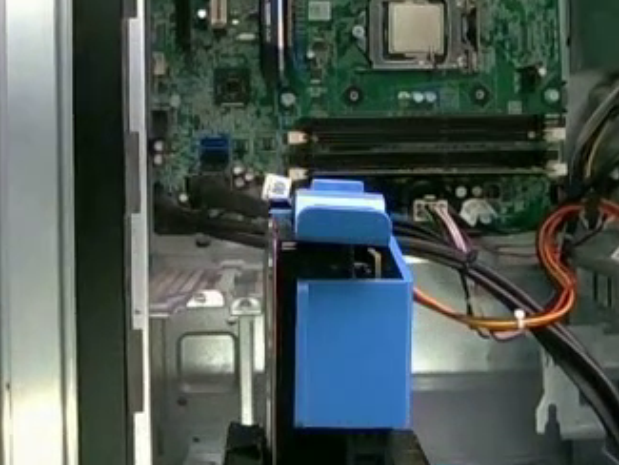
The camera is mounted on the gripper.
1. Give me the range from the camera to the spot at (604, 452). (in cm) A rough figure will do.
around 42 cm
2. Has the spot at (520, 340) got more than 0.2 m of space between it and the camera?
yes
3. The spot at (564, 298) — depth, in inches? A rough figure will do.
around 15 in
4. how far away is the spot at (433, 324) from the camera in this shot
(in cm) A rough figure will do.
around 47 cm
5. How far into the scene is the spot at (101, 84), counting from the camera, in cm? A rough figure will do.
around 28 cm
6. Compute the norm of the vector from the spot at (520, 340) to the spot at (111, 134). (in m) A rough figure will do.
around 0.30 m
